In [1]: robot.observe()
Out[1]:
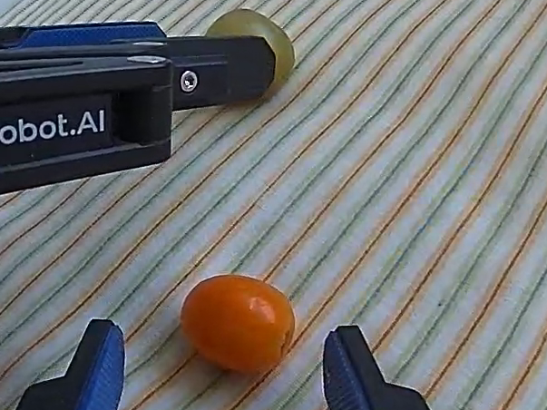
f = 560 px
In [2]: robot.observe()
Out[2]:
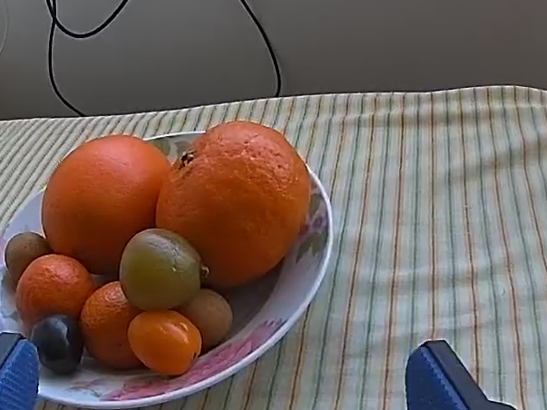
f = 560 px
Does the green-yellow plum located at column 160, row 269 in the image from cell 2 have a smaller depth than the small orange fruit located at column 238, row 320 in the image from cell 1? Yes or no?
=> No.
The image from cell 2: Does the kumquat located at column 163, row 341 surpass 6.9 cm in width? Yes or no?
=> No.
